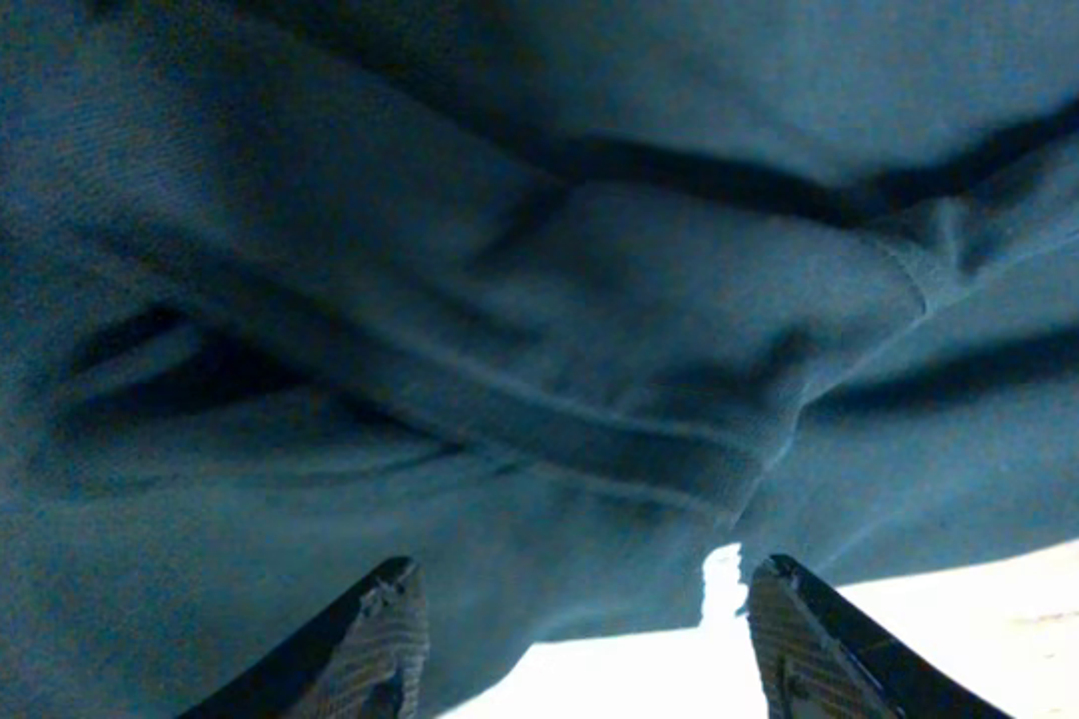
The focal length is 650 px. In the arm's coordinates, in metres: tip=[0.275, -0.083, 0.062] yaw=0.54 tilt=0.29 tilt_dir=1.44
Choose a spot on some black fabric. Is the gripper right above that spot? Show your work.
Black fabric: pixel (534, 292)
Going straight down, the gripper lands at: (535, 430)
Gap right in the picture: about 0.000 m
Gap up in the picture: about 0.035 m
Picture right, in the arm's axes = (cos(yaw), sin(yaw)) = (cos(0.54), sin(0.54)) = (0.858, 0.514)
Picture up, in the arm's axes = (-sin(yaw), cos(yaw)) = (-0.514, 0.858)
Move = gap right * picture right + gap up * picture up = 0.000 * (0.858, 0.514) + 0.035 * (-0.514, 0.858) = (-0.018, 0.030) m
Target = tip + move = (0.275, -0.083) + (-0.018, 0.030) = (0.257, -0.053) m
Distance to move = sqrt((-0.018)^2 + 0.030^2) = 0.035 m
Lined up (within 0.02 m)? 0.035 >= 0.02, so no
